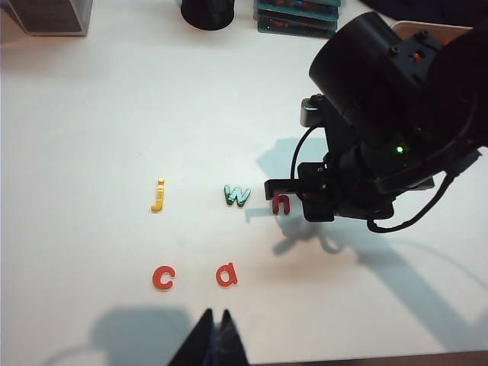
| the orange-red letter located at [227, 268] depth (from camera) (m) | 0.381 |
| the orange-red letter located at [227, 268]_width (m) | 0.021 |
